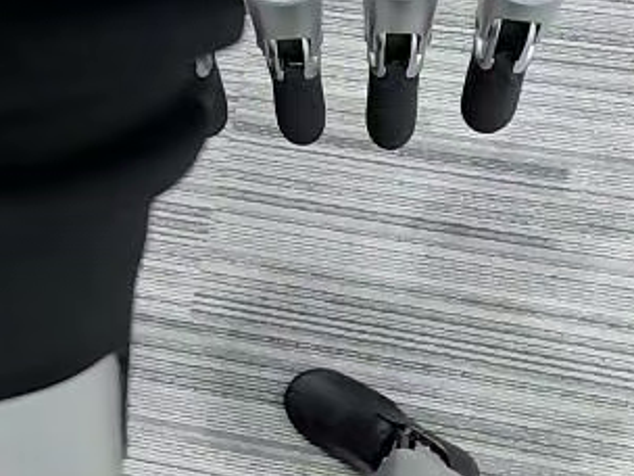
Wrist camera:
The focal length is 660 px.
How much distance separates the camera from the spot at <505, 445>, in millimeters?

537

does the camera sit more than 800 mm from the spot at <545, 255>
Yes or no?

No.

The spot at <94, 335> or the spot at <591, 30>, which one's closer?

spot at <94, 335>

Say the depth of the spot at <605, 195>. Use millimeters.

576

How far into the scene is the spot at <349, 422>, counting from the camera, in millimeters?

518

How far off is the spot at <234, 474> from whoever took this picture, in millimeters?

565

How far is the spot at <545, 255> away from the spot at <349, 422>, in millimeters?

226

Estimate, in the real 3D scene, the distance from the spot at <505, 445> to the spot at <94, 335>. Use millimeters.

505

